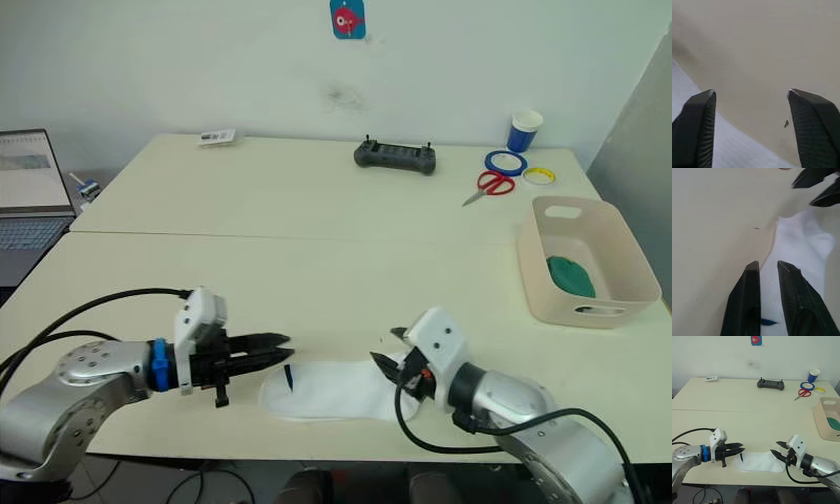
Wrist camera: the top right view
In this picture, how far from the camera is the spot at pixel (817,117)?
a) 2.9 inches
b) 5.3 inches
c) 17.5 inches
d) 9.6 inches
a

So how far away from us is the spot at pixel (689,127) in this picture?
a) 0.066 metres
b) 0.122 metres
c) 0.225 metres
a

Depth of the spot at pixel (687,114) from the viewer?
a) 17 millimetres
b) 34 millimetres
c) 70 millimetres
c

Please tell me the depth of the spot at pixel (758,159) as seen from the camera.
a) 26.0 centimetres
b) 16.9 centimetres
b

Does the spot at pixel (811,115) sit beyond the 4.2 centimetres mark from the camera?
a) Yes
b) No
a

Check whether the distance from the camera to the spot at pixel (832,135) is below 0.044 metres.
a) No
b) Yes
a

